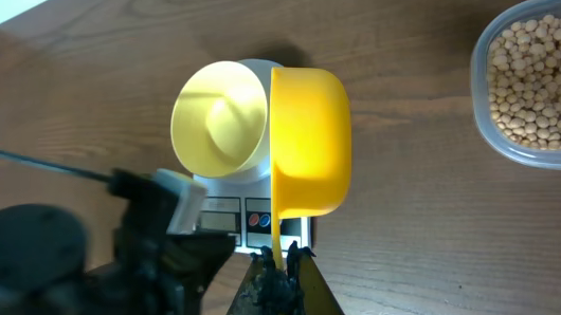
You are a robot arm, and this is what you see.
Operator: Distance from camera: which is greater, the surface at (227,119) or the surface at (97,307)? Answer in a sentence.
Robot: The surface at (227,119) sits farther back.
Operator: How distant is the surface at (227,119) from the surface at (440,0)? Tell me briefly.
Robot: 250 millimeters or so.
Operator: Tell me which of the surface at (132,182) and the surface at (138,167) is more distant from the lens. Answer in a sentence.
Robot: The surface at (138,167) is farther.
